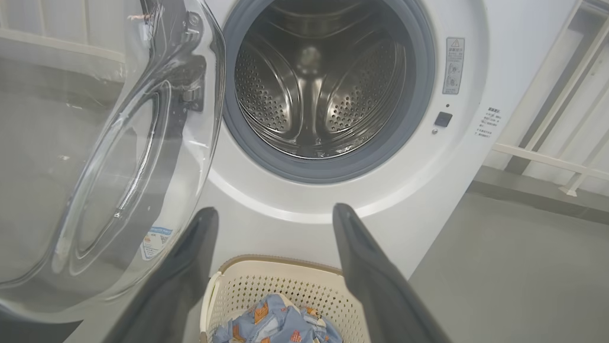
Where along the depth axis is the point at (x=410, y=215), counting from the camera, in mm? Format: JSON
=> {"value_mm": 548}
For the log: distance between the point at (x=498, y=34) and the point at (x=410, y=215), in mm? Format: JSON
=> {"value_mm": 312}
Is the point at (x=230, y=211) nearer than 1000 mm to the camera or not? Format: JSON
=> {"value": true}
